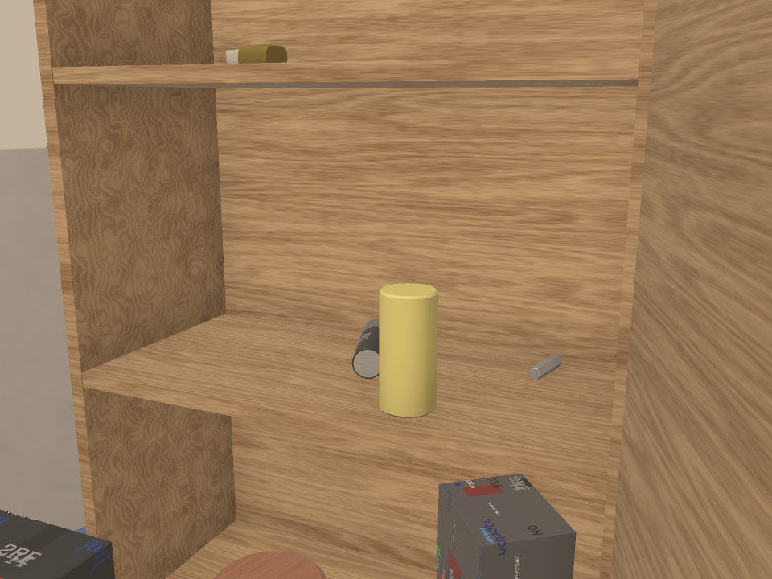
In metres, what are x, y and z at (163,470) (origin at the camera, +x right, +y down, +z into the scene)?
(-0.174, 0.142, 0.602)

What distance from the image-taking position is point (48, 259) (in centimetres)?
97.0

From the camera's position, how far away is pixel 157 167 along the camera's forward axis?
0.561m

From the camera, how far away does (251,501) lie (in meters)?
0.692

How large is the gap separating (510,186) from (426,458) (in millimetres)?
225

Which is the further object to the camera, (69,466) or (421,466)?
(69,466)

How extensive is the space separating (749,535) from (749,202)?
0.300 ft

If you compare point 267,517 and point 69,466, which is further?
point 69,466

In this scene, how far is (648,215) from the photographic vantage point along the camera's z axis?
32.8cm

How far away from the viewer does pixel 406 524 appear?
0.629 m

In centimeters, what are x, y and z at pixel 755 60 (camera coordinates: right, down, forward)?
(10.2, -6.3, 21.4)

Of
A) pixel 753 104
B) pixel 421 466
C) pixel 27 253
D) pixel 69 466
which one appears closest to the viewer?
pixel 753 104

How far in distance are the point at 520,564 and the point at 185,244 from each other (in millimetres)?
339

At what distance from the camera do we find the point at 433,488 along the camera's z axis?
611 millimetres

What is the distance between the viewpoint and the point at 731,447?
22.5 cm

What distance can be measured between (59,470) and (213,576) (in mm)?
505

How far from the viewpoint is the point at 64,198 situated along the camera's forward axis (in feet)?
1.594
